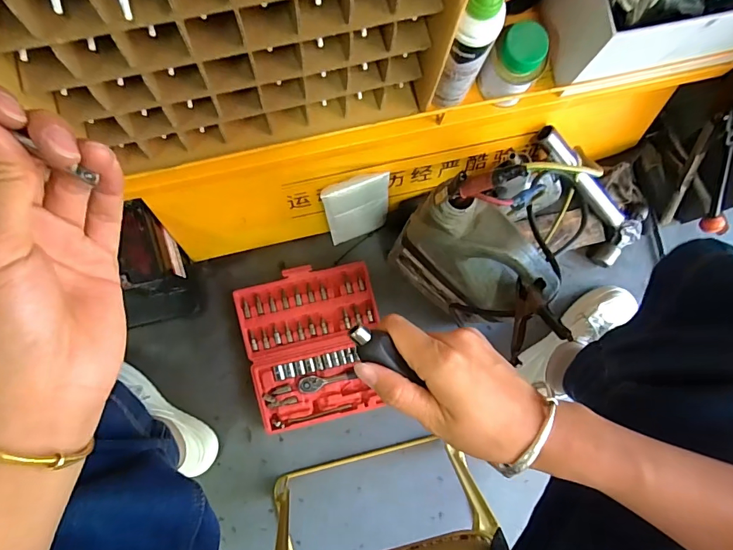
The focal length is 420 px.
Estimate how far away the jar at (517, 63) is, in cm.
48.4
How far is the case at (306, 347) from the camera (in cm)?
74.4
